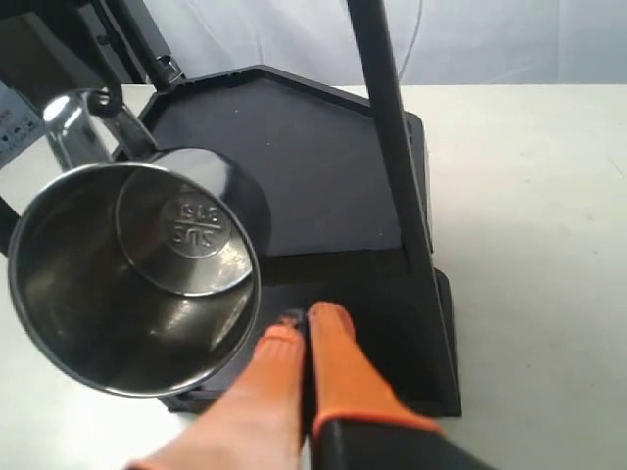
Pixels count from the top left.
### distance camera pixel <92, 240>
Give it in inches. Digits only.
8.4

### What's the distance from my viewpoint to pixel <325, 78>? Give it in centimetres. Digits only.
86.6

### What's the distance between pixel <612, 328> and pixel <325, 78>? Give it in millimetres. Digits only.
637

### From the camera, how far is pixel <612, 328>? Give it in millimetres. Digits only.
357

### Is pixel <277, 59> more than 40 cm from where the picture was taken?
Yes

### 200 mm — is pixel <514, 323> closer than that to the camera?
No

